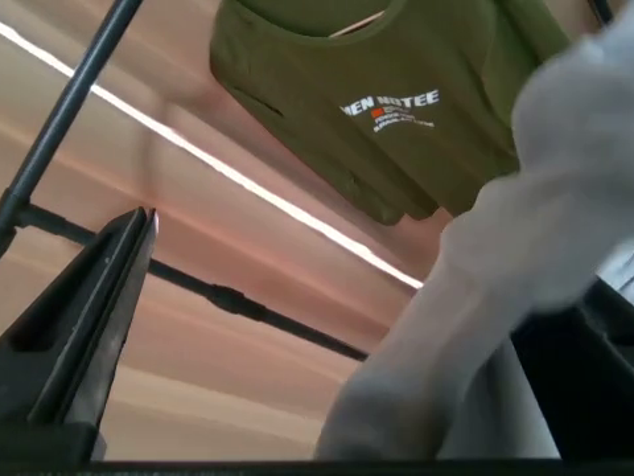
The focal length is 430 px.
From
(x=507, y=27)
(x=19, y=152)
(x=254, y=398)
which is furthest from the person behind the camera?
(x=254, y=398)

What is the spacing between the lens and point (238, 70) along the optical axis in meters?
0.485

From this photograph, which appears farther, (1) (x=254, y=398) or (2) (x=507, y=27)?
(1) (x=254, y=398)

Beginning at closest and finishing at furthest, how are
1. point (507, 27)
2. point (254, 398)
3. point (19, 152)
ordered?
point (507, 27) < point (19, 152) < point (254, 398)

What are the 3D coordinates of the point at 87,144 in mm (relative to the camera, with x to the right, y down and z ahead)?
(-292, -119, 524)

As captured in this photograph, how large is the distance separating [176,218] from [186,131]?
130mm

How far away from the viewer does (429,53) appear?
0.400 metres

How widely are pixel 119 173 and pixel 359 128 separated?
1.056 feet

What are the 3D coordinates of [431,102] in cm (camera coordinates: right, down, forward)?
(11.8, -14.1, 45.7)

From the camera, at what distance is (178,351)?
727 mm

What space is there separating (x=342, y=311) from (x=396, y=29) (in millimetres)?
612

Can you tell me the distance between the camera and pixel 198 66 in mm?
572

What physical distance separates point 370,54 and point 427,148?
0.519ft

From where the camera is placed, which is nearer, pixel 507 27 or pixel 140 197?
pixel 507 27

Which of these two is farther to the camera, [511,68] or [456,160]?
[456,160]

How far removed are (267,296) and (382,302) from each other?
0.923 ft

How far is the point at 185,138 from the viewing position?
0.593 metres

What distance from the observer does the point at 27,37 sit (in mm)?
467

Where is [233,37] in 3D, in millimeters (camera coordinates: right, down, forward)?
(-88, -210, 445)

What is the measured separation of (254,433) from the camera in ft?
2.915

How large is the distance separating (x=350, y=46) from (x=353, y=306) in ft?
1.920

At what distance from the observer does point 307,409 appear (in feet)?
3.171

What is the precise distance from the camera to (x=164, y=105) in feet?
1.862
